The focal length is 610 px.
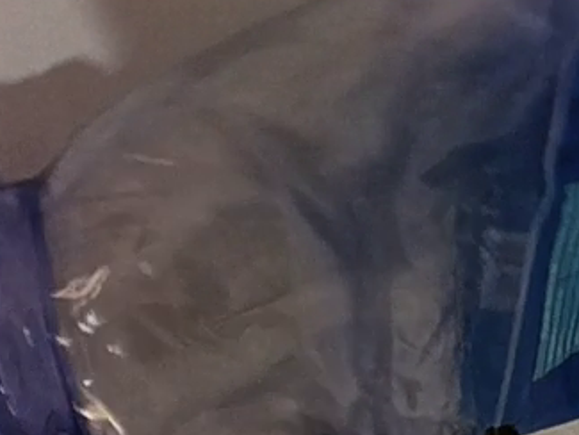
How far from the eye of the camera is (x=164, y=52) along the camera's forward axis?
73 millimetres

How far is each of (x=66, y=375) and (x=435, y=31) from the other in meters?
0.067

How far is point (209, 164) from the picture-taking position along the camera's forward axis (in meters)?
0.075

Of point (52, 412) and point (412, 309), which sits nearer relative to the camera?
point (52, 412)

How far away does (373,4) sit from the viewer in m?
0.082

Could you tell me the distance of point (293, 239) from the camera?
7.9 centimetres

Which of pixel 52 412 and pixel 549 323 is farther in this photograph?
pixel 549 323

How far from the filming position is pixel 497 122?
86 mm

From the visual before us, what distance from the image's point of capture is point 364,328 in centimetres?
8.5

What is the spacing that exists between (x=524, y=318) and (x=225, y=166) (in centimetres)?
5.3

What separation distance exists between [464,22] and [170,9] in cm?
4.3

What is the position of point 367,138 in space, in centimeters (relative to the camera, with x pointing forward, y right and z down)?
(8.3, 1.1, -1.1)

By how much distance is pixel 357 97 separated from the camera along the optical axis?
3.25 inches

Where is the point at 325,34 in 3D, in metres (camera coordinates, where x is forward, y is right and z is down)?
(0.080, 0.005, -0.025)

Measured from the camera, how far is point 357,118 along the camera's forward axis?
83mm

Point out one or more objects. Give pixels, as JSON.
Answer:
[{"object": "blue-labelled clear bottle", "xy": [419, 234]}]

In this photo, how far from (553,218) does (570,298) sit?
16 mm
